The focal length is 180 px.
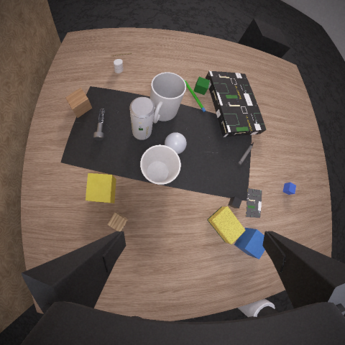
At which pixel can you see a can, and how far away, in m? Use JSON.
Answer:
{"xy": [141, 117], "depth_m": 0.359}

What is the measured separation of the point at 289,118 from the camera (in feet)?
1.953

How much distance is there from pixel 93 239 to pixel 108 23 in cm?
210.3

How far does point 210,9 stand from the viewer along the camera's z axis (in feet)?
5.715

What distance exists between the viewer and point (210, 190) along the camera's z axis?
0.488 meters

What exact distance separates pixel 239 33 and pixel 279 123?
1958 millimetres

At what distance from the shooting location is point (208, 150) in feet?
1.672

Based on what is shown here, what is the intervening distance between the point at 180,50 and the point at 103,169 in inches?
19.66

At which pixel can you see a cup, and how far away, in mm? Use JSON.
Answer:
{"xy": [160, 164], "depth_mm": 476}

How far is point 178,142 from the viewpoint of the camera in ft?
1.445

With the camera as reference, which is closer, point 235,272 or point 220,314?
point 235,272

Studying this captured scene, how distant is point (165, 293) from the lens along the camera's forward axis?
0.415 metres

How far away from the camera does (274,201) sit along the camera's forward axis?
0.515 meters

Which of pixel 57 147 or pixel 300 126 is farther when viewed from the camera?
pixel 300 126

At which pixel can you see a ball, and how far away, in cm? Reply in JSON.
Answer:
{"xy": [176, 142], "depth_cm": 44.0}

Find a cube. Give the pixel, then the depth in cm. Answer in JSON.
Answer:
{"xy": [118, 221], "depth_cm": 40.4}

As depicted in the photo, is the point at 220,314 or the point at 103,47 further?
the point at 220,314

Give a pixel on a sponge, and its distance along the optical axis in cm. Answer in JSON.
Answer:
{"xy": [226, 225], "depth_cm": 43.6}

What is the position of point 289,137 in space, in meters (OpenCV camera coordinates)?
(0.434, -0.132, 0.576)

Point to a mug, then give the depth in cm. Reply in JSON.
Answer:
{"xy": [167, 89], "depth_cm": 47.9}

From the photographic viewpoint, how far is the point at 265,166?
1.747 ft

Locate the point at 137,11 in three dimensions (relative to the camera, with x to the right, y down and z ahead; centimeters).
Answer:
(-46.3, -186.4, 152.5)

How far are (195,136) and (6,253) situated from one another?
0.667 m
